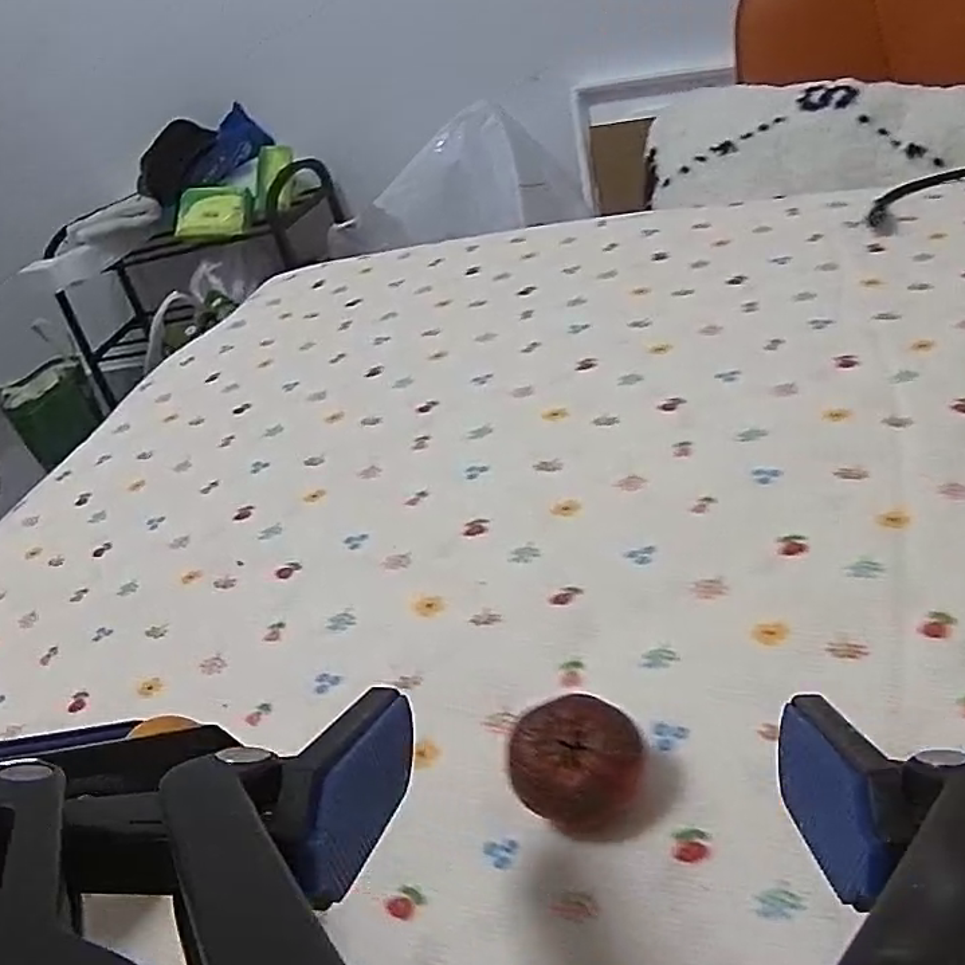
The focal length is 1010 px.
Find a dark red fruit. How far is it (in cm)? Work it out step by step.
Pixel: (575, 761)
Opposite edges: (511, 730), (640, 795)
Apparent size = sqrt((640 - 511)^2 + (795 - 730)^2) = 144 px
Physical size ≈ 2.7 cm
Depth = focal length * physical size / apparent size = 1010 * 2.7 / 144 = 18.9 cm
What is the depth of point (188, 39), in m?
1.699
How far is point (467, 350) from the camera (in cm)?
37.2
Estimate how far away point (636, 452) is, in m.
0.288
